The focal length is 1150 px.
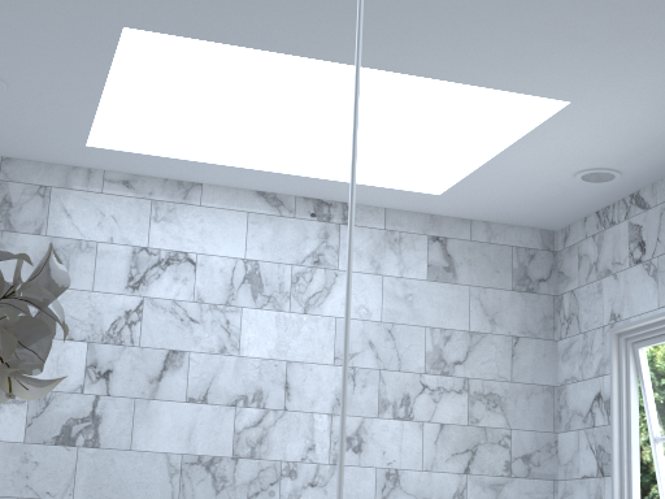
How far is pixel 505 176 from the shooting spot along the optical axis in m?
6.28

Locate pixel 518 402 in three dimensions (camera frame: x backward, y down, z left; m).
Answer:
(-5.98, 0.79, -0.97)

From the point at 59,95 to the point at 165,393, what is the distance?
5.56ft

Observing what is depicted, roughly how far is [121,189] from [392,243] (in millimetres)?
1551

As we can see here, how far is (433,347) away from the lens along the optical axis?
241 inches

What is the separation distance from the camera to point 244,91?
6.63 m

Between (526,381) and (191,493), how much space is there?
6.06 feet

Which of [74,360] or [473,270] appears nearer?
[74,360]

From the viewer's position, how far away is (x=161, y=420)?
226 inches

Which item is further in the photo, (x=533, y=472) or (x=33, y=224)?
(x=33, y=224)

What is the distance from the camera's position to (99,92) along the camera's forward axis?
6.12 meters

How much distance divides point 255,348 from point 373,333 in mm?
637

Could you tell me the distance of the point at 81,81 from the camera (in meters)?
6.08

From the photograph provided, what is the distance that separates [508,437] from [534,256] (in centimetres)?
114

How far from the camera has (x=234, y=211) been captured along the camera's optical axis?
645 cm

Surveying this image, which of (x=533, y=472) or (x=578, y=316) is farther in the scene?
(x=578, y=316)

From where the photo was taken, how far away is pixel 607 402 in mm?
5740

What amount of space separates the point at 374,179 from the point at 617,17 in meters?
1.56

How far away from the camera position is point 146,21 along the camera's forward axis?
19.4ft

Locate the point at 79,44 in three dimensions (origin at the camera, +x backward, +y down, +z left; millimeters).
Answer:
(-5966, -1059, 1309)

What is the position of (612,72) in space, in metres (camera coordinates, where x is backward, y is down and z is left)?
(-5.84, -0.89, -1.41)
